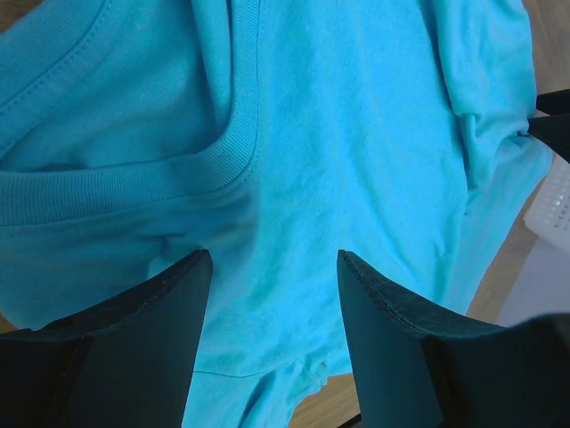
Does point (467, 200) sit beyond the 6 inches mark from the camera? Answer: yep
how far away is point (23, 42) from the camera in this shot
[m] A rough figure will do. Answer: 0.09 metres
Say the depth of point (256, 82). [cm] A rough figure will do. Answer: 14 centimetres
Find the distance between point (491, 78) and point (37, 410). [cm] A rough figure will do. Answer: 34 centimetres
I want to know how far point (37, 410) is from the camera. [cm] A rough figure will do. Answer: 5 centimetres
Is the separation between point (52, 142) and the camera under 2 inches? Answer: nope
